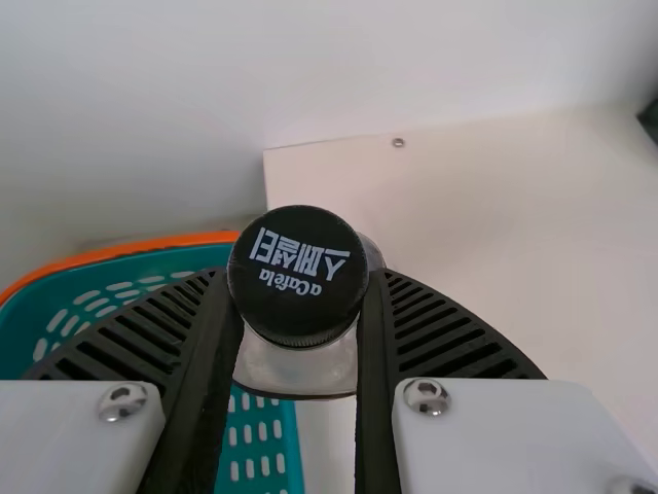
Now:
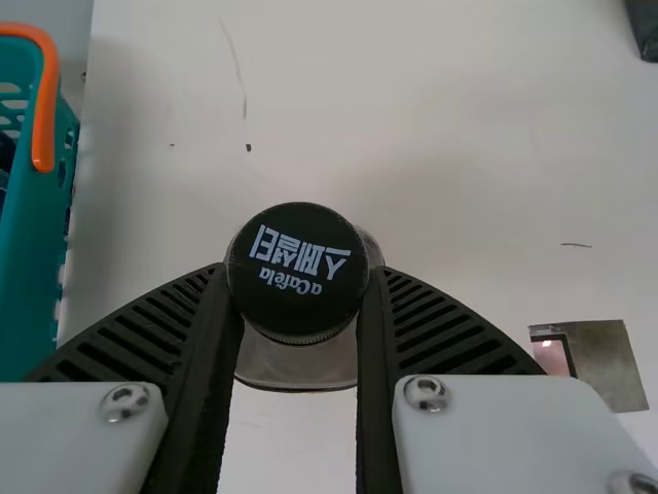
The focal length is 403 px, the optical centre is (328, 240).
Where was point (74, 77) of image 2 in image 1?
hidden
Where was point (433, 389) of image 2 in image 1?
on the gripper
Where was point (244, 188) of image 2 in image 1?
hidden
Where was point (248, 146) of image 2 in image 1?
hidden
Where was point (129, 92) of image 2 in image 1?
hidden
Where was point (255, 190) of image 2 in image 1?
hidden
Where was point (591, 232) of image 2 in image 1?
out of view
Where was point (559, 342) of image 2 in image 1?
out of view
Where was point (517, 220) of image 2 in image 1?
[628, 342]
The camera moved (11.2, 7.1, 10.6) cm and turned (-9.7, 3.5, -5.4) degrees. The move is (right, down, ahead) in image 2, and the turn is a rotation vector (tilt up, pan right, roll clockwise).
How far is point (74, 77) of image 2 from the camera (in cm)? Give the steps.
Match in image 1: hidden, so can't triangulate
Estimated depth ≈ 33.1 cm
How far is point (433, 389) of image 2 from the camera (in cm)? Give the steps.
Match in image 1: it moves with the camera, so can't triangulate
Estimated depth ≈ 7.0 cm
